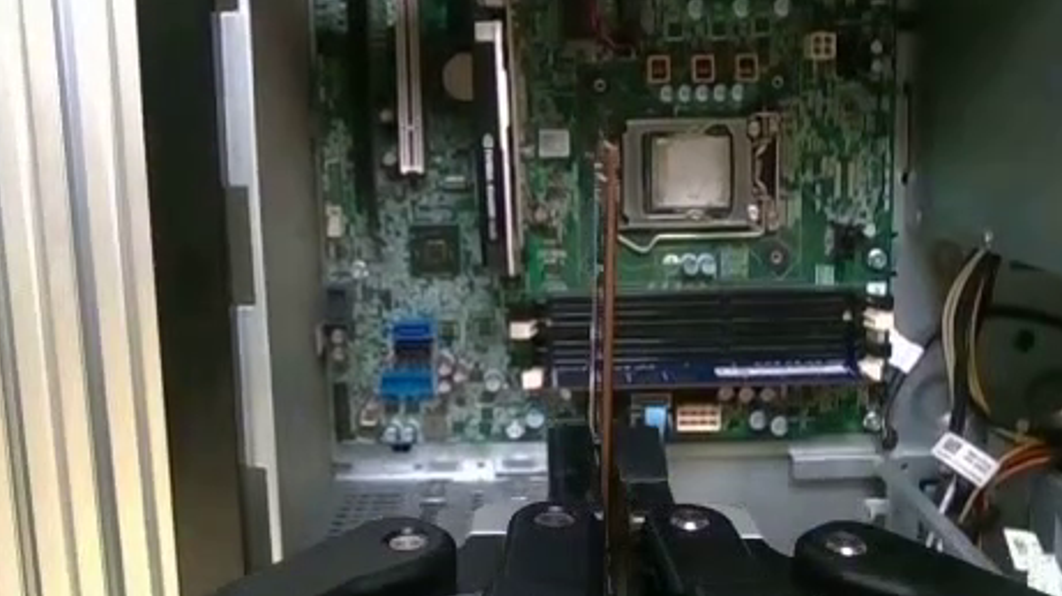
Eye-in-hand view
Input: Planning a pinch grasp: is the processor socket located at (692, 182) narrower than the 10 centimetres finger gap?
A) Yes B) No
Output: A
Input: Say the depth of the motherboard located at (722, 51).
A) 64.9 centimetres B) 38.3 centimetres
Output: B
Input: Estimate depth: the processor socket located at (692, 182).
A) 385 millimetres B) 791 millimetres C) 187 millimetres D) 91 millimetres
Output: A
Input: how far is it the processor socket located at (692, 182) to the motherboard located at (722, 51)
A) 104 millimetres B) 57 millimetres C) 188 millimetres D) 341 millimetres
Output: B
